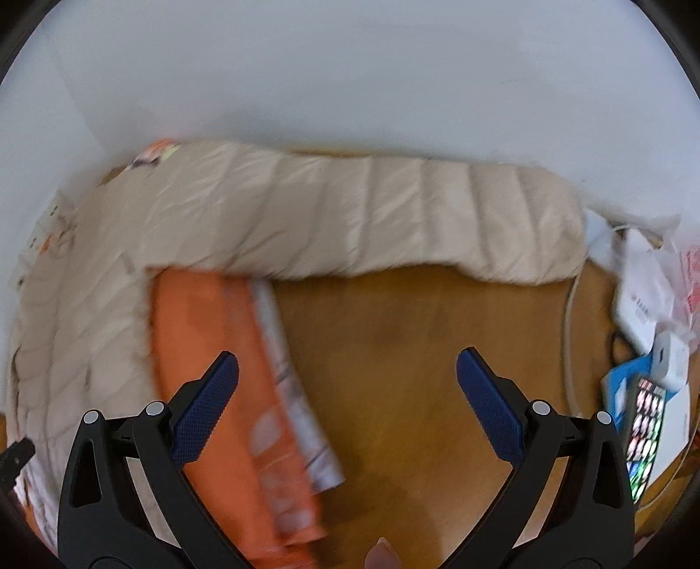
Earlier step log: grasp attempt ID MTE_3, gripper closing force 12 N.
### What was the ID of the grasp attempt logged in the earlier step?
The grasp attempt ID was MTE_3.

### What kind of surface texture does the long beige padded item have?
It is quilted, with stitched seams dividing it into puffy sections.

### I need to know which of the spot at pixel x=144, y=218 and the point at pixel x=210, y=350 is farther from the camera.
spot at pixel x=144, y=218

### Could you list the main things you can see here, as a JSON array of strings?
["beige quilted padded item", "orange cloth", "brown wooden surface", "phone with lit screen", "white cable", "white charger-like block", "white wall", "black gripper fingers with blue pads"]

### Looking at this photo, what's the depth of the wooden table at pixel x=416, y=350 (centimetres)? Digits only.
17.6

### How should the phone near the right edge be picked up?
Gently, by its edges, avoiding the screen.

